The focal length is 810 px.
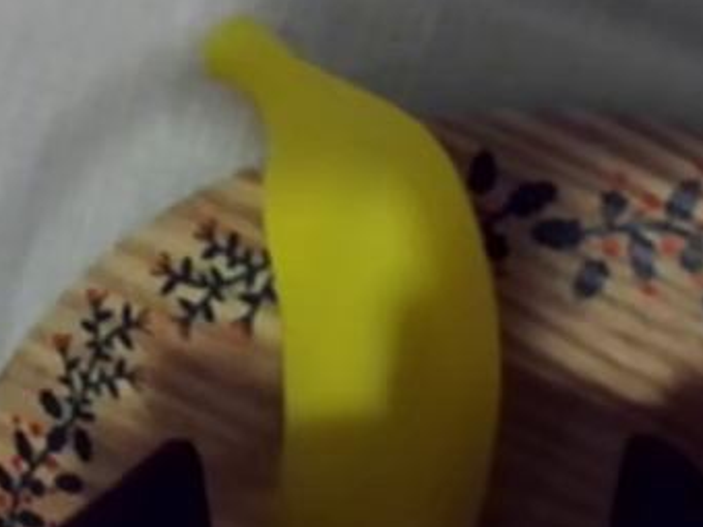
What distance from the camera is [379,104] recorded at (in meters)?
0.126

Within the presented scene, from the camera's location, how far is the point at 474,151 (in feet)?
0.454

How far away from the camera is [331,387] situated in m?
0.116

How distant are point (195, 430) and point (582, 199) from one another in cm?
8.7

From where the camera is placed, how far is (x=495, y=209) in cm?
13.8

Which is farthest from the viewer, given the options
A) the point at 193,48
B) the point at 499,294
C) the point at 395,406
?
the point at 193,48

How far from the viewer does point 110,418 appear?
0.162m

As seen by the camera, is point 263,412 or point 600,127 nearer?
point 600,127

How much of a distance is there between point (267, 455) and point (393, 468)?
0.045 meters

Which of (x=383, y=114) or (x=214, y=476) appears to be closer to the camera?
(x=383, y=114)

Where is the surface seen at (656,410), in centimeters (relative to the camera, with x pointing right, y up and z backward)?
(5.3, -2.6, -13.2)

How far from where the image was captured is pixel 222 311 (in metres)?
0.154

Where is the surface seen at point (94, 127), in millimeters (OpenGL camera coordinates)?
(-58, 31, -173)

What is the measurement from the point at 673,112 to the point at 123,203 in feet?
0.374

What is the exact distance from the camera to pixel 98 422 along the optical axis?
16.3cm

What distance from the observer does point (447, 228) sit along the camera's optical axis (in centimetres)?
11.8

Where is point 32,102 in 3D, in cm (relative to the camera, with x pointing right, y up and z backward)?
(-7.6, 3.9, -17.9)

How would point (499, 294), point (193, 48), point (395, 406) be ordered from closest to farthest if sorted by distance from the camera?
point (395, 406) < point (499, 294) < point (193, 48)

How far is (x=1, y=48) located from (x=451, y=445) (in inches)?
5.76

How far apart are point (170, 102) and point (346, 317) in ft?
0.253

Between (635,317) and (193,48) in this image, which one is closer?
(635,317)

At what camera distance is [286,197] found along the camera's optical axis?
119 mm

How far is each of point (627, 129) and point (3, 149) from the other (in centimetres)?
14.1
